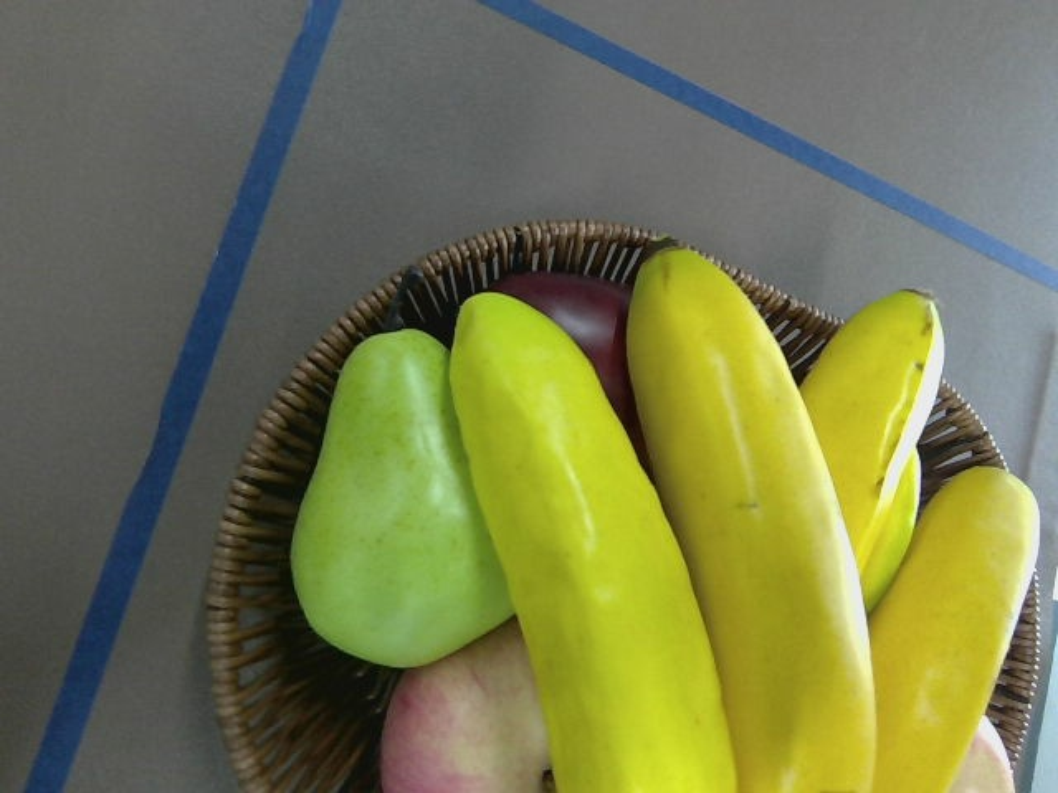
- longest side of the green pear at pixel (399, 574): 3.2 inches
- farther object (the basket | the ridged yellow-green fruit at pixel (736, 458)): The basket
- viewer distance to the green pear at pixel (399, 574): 7.5 inches
